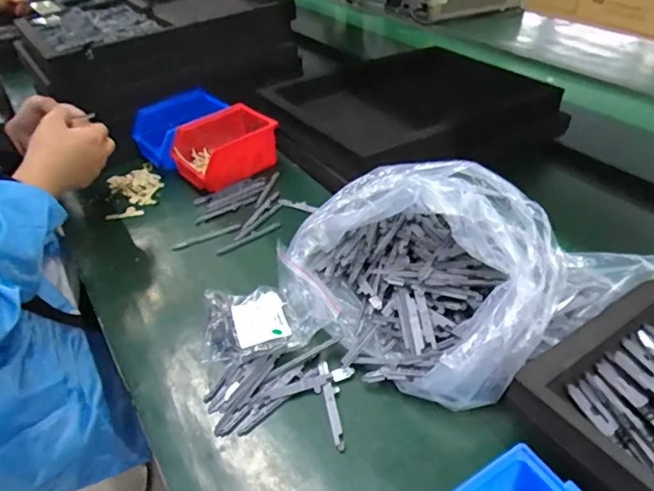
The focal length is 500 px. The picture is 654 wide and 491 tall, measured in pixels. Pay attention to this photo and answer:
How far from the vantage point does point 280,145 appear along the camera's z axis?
29.80 inches

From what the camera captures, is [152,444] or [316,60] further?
[316,60]

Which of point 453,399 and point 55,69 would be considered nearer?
point 453,399

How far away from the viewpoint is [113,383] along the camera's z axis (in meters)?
0.742

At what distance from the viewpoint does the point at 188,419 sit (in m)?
0.448

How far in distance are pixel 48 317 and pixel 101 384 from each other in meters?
0.127

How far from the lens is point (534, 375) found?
36.9 cm

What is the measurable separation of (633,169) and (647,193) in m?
0.049

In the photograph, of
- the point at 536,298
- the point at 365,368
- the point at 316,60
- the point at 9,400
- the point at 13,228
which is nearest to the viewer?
the point at 536,298

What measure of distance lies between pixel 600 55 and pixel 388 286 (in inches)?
40.59

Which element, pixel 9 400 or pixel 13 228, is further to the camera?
pixel 9 400

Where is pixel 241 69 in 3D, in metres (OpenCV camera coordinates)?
(-0.156, -0.322, 0.906)

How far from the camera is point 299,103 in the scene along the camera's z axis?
2.698 feet

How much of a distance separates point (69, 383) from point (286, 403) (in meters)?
0.375

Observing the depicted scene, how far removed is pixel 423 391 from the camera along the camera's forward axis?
0.435m

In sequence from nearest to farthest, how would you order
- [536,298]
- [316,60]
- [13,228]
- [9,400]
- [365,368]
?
1. [536,298]
2. [365,368]
3. [13,228]
4. [9,400]
5. [316,60]

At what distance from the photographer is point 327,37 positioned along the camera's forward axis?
1917 millimetres

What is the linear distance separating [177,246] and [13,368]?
0.246m

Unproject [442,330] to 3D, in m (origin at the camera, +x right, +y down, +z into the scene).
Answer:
(0.111, 0.081, 0.476)

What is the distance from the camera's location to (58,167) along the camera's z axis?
0.592 m

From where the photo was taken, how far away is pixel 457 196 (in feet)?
1.503

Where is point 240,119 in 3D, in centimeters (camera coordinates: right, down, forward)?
(-13.3, -19.5, 76.5)

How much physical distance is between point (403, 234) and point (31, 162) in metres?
0.431
